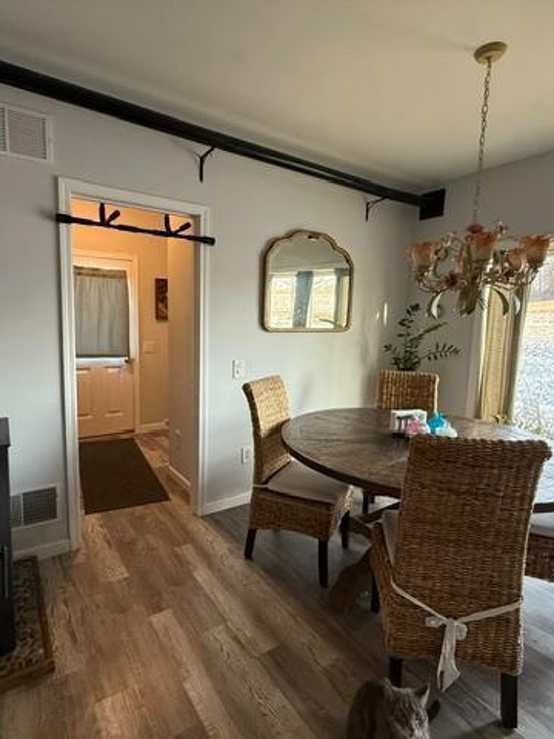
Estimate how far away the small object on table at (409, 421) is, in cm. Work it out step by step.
Endpoints: (389, 423), (427, 423)
Real span ~ 19.3 cm
Span in the image = 427 - 389 = 38 px
Focal length ~ 400 px
Depth = focal length * real span / span in the image = 400 * 19.3 / 38 = 203.2 cm
